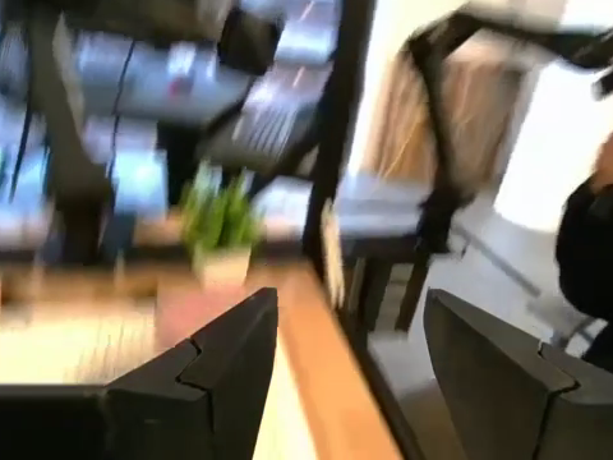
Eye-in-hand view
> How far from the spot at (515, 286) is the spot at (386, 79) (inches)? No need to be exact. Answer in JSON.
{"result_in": 74}
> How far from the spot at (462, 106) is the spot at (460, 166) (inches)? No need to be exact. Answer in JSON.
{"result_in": 119}
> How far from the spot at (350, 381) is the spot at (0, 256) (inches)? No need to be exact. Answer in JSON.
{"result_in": 21}
